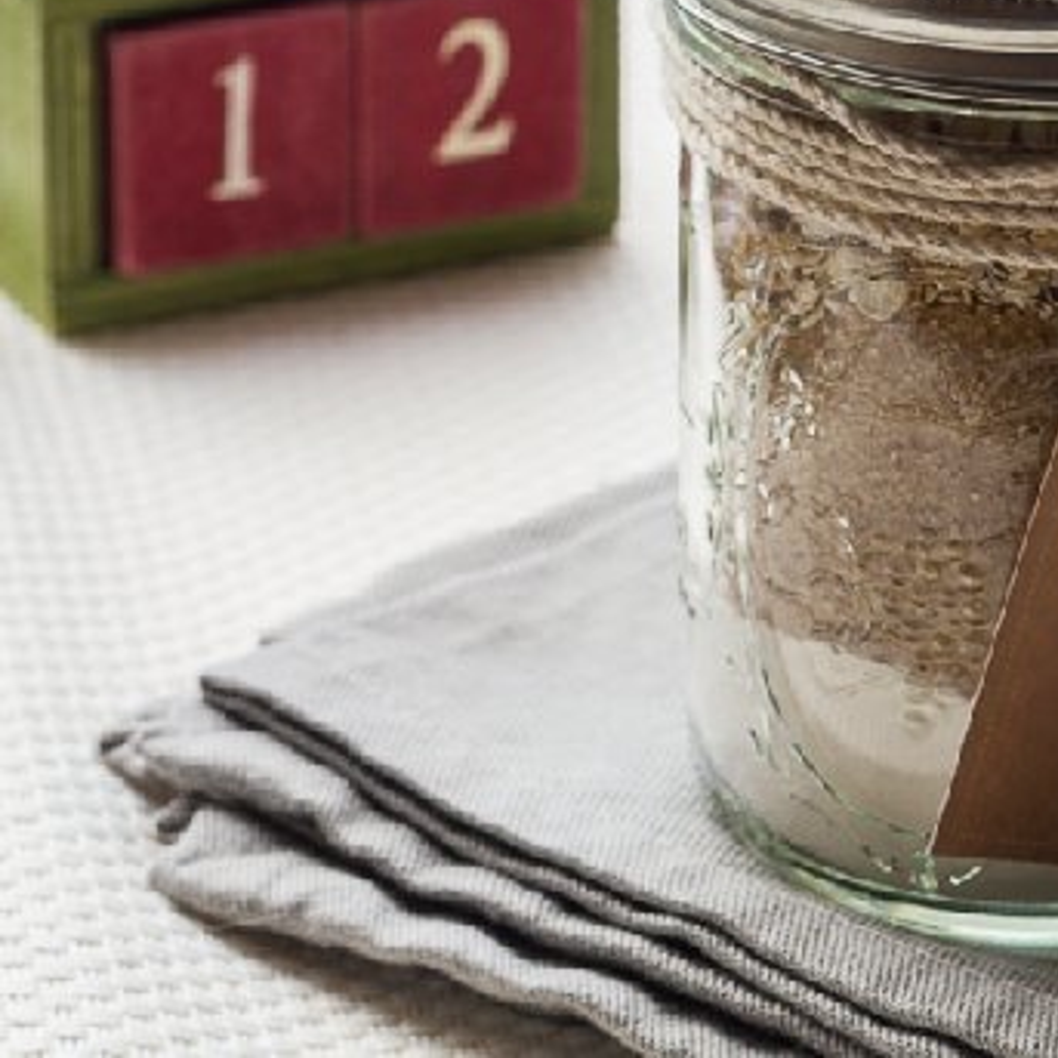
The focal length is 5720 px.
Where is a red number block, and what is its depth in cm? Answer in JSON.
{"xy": [229, 137], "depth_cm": 85.9}
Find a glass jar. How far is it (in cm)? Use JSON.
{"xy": [963, 63], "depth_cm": 62.5}
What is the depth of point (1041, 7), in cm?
62.1
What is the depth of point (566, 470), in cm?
82.0
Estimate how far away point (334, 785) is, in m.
0.70
